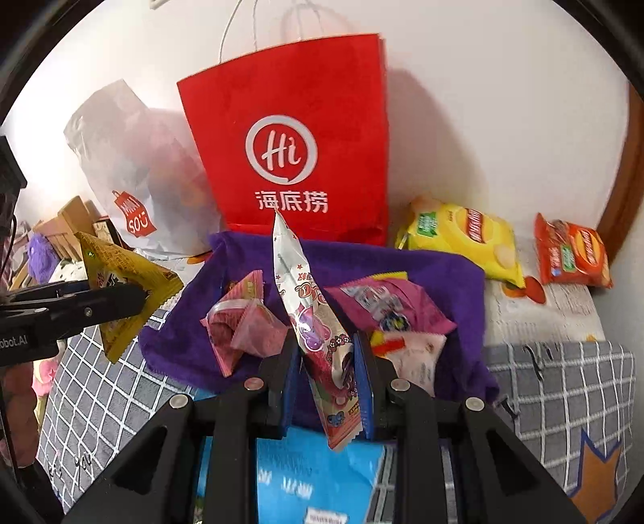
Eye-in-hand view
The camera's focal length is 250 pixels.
The magenta packet at column 387, row 306 sits 0.209 m from the camera.
For the spot at pixel column 269, row 241 versus the spot at pixel column 237, row 92, the deeper object is the spot at pixel column 269, row 241.
A straight line from the spot at pixel column 269, row 241 to the magenta packet at column 387, row 306 would be 0.194 m long.
Seen from the camera, of the spot at pixel column 311, row 200 and the spot at pixel column 341, row 362 the further one is the spot at pixel column 311, row 200.
From the lens, the spot at pixel column 429, row 246 is about 0.289 m away.
Straight-line distance, the spot at pixel column 383, row 263 to the spot at pixel column 341, row 362: 0.210 m.
